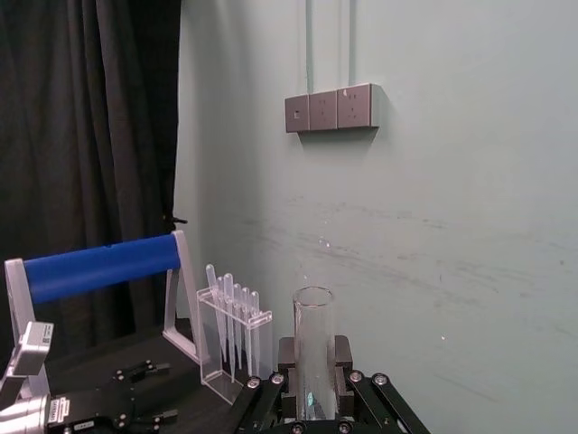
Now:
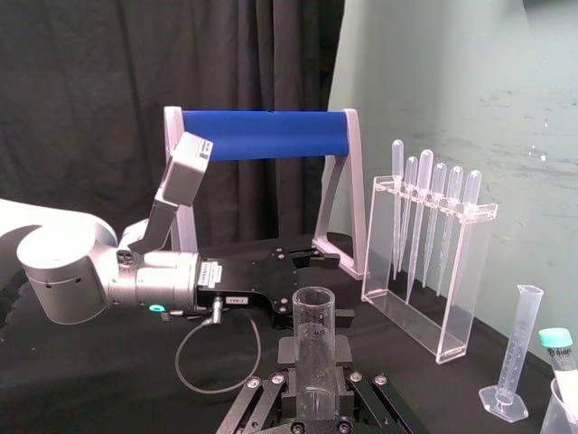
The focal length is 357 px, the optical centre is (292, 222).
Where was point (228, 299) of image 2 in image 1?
[76, 427]
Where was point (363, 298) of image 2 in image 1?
[202, 382]
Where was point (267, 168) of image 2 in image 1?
hidden
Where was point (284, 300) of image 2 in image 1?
[122, 416]
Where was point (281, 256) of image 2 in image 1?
[121, 377]
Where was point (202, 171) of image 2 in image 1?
[46, 350]
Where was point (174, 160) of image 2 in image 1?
[23, 349]
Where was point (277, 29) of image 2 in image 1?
[115, 150]
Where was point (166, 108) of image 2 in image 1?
[7, 263]
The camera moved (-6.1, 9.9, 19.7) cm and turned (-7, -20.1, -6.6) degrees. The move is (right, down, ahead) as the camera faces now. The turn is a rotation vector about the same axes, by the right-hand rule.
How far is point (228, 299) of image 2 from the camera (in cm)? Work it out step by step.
Same point in image 1: (76, 427)
Lens distortion: small
With the camera's turn undone = (76, 427) rotated by (7, 20.1, 6.6) degrees = (213, 336)
Disparity in y = 336 - 299 = 37 px
Pixels from centre = 336 - 222 = 114 px
Depth = (focal length * move down - pixels from centre * move ahead) / disparity = (357 * 9.9 - 114 * 19.7) / 37 = (3534.3 - 2245.8) / 37 = 1288.5 / 37 = 34.8 cm
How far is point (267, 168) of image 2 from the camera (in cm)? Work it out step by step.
Same point in image 1: hidden, so can't triangulate
Depth by eye ≈ 104.4 cm
